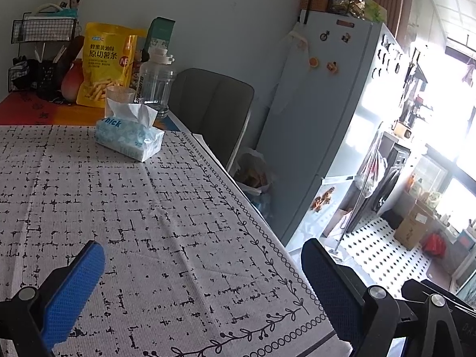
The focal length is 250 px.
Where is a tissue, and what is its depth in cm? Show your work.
Position in the image: (126, 131)
Edge pixels: (121, 152), (142, 104)
Size in the image = sqrt((142 - 121)^2 + (152 - 104)^2) = 52 px
Real size: about 11.7 cm
Distance = focal length * real size / size in the image = 250 * 11.7 / 52 = 56.2 cm
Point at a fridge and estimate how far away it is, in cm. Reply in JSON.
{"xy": [346, 68], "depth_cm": 97.9}
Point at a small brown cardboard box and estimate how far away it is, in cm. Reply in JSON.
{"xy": [410, 226], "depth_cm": 186.6}
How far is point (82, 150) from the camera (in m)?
0.504
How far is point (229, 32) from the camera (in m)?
1.110
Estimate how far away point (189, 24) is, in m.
1.018
